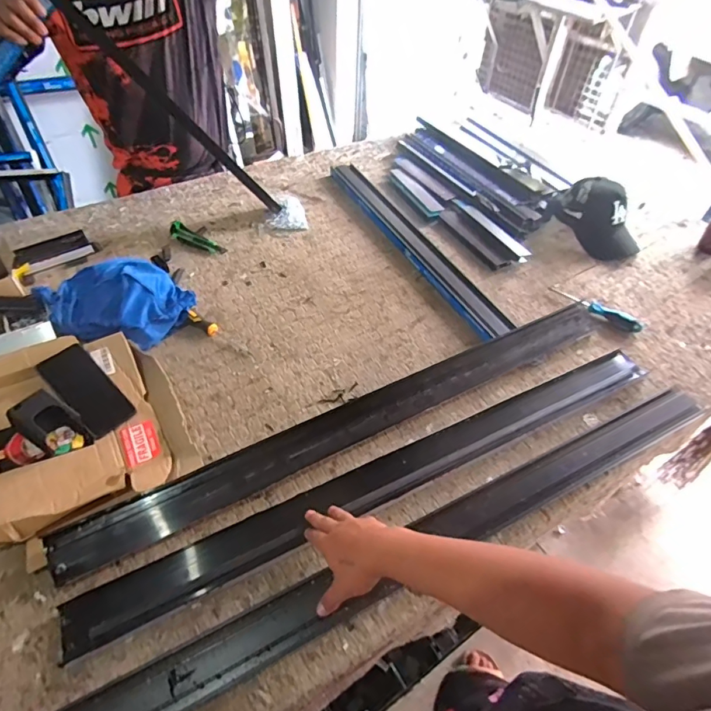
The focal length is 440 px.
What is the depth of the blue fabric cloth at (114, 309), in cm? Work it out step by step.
Opposite edges: (31, 289), (188, 311)
Physical span: about 32.0 cm
Apparent span = sqrt((188 - 31)^2 + (311 - 289)^2) = 159 px
Distance from the camera = focal length * physical span / apparent span = 440 * 32.0 / 159 = 88.6 cm
